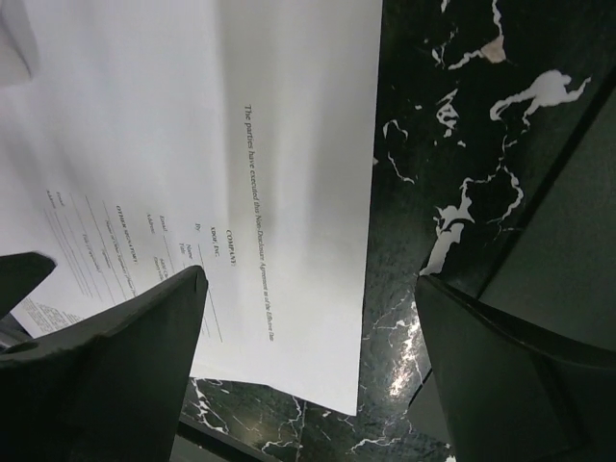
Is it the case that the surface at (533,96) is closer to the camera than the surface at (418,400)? yes
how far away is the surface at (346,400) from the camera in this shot 21.1 cm
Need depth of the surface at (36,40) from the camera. 16.2 cm
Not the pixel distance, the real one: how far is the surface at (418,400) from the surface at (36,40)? 24.2 cm
